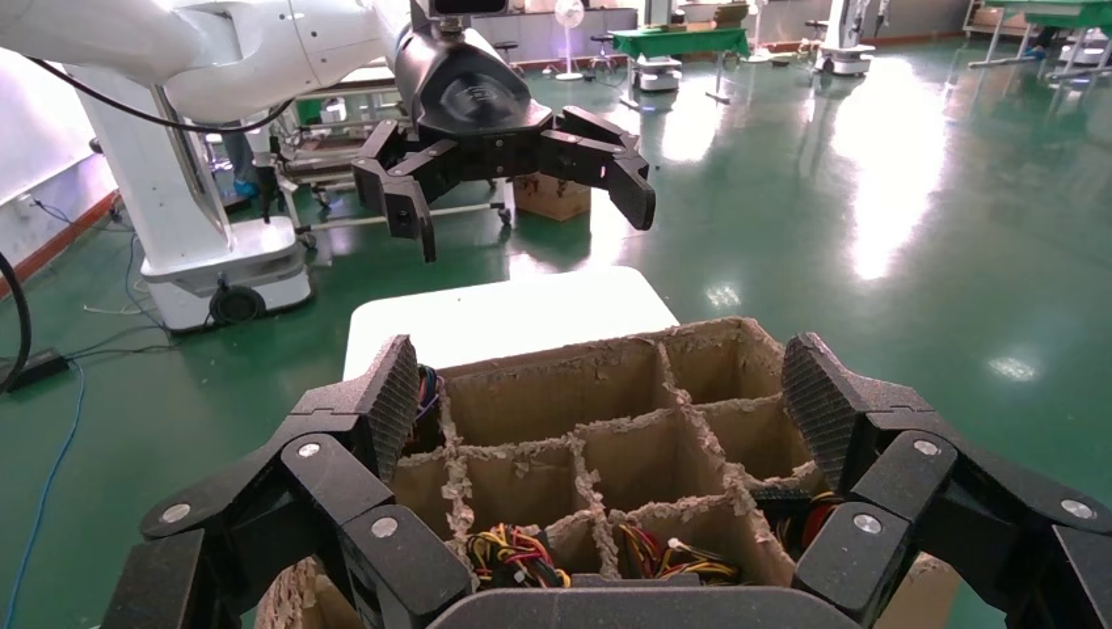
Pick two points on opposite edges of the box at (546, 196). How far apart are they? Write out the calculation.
Real span ≈ 46.3 cm
Endpoints: (514, 188), (589, 207)
Span in the image = √((589 - 514)² + (207 - 188)²) = 77 px
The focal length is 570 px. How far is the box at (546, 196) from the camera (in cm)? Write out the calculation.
Distance = focal length × real span / span in the image = 570 × 46.3 / 77 = 342.7 cm
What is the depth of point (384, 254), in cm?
300.8
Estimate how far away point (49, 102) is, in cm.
355.2
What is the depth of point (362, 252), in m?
3.06
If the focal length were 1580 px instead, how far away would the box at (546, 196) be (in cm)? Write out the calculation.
Distance = focal length × real span / span in the image = 1580 × 46.3 / 77 = 950.1 cm
